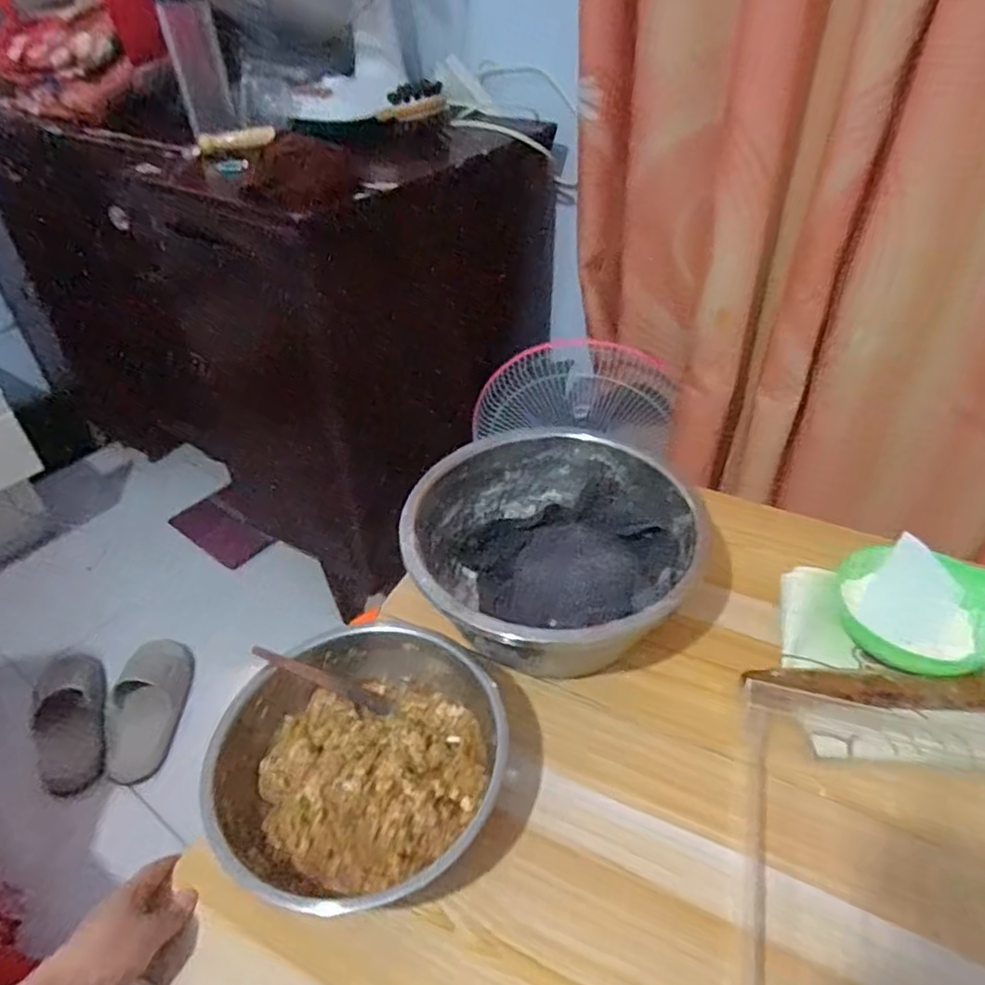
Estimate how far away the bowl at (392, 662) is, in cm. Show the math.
Endpoints: (201, 768), (506, 768)
True span ≈ 25.3 cm
Span in pixels = 506 - 201 = 305 px
Focal length ≈ 670 px
Distance = focal length × true span / span in pixels = 670 × 25.3 / 305 = 55.6 cm
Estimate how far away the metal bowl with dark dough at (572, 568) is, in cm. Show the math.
Endpoints: (398, 540), (708, 540)
True span ≈ 32.0 cm
Span in pixels = 708 - 398 = 310 px
Distance = focal length × true span / span in pixels = 670 × 32.0 / 310 = 69.2 cm
